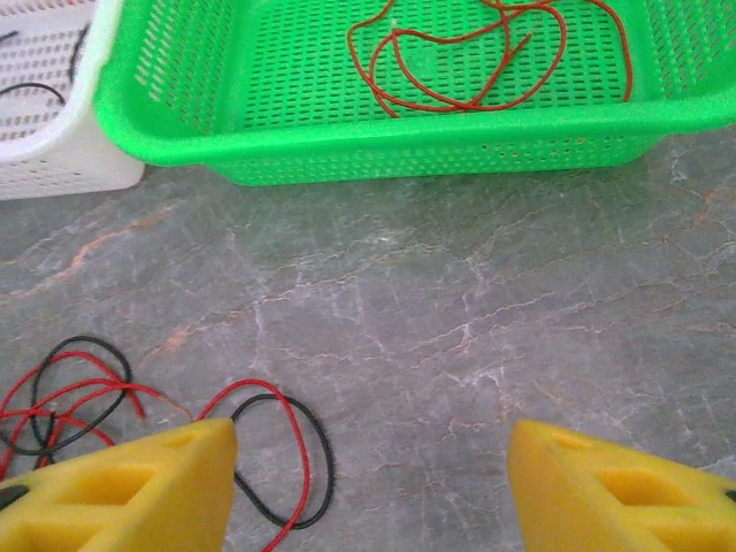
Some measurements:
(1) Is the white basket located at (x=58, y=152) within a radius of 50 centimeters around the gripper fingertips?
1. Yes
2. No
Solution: 1.
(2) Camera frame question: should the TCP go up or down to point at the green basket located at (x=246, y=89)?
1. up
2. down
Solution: 1.
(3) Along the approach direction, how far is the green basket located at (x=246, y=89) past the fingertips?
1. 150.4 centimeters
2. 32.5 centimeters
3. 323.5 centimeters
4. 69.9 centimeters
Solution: 2.
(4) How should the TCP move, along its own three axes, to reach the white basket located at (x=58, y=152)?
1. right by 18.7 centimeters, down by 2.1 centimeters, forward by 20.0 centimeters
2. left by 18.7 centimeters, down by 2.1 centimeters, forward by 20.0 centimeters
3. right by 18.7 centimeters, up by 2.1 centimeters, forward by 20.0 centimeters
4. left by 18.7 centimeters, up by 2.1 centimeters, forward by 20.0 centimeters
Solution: 4.
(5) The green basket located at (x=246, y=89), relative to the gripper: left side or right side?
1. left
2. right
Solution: 1.
